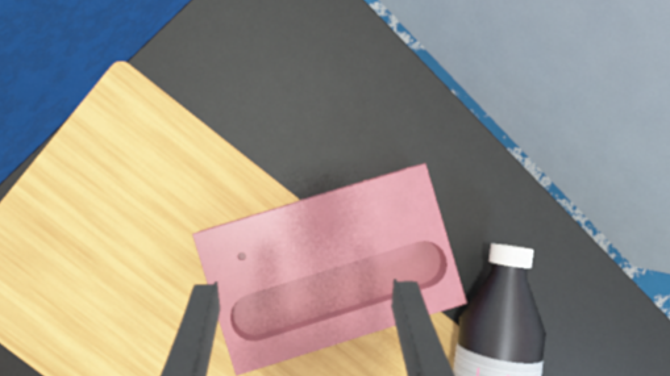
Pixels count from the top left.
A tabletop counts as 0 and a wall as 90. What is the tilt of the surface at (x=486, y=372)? about 37 deg
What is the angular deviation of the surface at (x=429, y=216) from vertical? about 90 deg
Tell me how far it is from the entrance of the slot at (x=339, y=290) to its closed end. about 1.7 cm
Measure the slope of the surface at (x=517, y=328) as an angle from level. about 25 deg
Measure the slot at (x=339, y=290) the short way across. about 3.5 cm
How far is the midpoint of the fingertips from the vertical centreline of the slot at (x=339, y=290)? about 5.3 cm
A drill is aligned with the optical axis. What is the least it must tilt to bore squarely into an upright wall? about 84 deg
